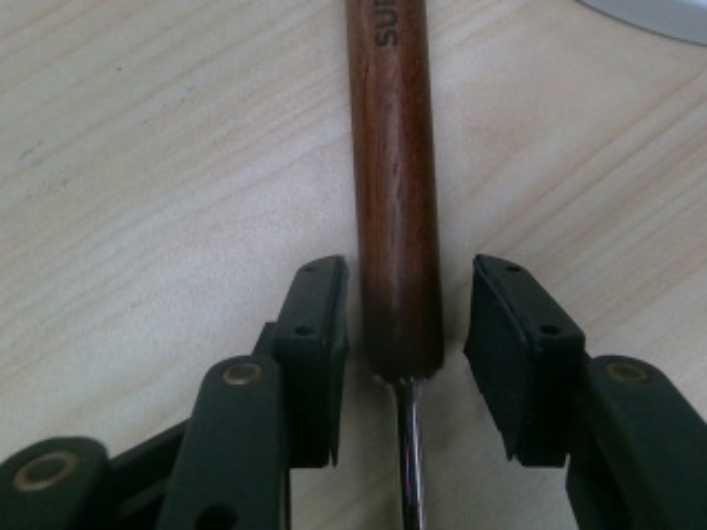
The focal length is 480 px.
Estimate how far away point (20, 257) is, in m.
0.112
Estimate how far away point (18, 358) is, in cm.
11.1
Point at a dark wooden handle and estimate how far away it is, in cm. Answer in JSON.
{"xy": [389, 78], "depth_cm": 10.3}
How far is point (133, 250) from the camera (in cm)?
11.3
